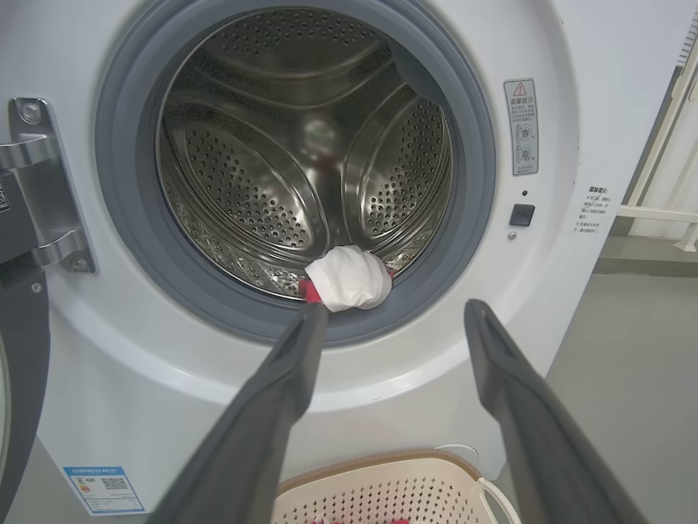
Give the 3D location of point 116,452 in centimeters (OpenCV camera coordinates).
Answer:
(-25.6, 21.1, 41.7)

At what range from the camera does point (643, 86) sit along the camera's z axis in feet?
0.829

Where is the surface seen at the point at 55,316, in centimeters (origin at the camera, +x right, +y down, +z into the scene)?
(-25.2, 4.7, 32.9)

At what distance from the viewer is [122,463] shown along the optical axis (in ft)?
1.404

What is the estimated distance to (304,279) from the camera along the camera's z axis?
0.412 m

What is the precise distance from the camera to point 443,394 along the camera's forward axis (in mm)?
412

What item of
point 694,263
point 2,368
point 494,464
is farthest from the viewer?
point 694,263

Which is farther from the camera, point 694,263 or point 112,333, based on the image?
point 694,263

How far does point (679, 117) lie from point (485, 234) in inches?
47.84

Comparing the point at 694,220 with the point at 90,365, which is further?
the point at 694,220

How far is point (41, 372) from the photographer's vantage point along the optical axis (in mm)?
289

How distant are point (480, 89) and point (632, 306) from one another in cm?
106.7

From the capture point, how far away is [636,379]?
2.367 ft

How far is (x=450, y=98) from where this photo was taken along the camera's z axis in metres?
0.268

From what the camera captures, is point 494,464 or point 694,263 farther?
point 694,263

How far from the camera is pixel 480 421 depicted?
1.454 ft

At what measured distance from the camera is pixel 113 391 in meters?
0.372

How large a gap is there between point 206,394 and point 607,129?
0.458m

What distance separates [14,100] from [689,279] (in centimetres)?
167.7

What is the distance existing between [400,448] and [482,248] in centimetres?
28.6

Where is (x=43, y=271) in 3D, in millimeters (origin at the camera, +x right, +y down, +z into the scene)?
(-226, 7, 282)

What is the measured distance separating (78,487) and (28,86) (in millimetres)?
444

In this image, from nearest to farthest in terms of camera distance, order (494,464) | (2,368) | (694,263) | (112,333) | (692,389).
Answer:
1. (2,368)
2. (112,333)
3. (494,464)
4. (692,389)
5. (694,263)
